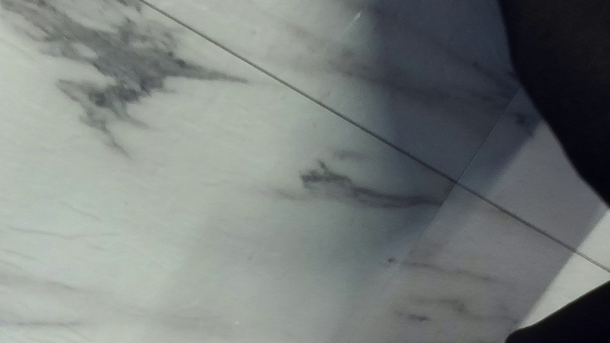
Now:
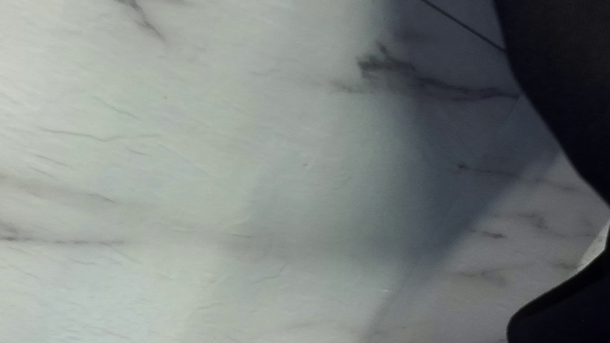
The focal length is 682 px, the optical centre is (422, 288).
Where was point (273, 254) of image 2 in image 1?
[218, 334]
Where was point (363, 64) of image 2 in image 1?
[305, 177]
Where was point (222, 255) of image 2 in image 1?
[170, 335]
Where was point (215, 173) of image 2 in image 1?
[167, 266]
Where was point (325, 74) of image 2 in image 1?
[270, 185]
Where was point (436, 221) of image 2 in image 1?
[367, 306]
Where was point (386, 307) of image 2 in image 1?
out of view
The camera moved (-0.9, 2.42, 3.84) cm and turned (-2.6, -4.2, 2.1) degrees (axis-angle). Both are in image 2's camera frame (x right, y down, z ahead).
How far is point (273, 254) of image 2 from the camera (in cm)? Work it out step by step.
Match in image 1: (218, 334)
Lens distortion: small
Without the rotation = (218, 334) rotated by (2.6, 4.2, -2.1) degrees = (273, 309)
Parallax in y = 309 - 254 = 55 px
Pixels from centre = 309 - 288 = 21 px
Depth = (focal length · move down - pixels from centre · move ahead) / parallax = (682 · 2.42 - 21 · 3.84) / 55 = (1650.44 - 80.64) / 55 = 1569.8 / 55 = 28.5 cm
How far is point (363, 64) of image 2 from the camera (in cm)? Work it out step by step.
Match in image 1: (305, 177)
Lens distortion: small
Without the rotation = (305, 177) rotated by (2.6, 4.2, -2.1) degrees = (351, 150)
Parallax in y = 150 - 64 = 86 px
Pixels from centre = 150 - 288 = -138 px
Depth = (focal length · move down - pixels from centre · move ahead) / parallax = (682 · 2.42 - (-138) · 3.84) / 86 = (1650.44 - (-529.92)) / 86 = 2180.36 / 86 = 25.4 cm
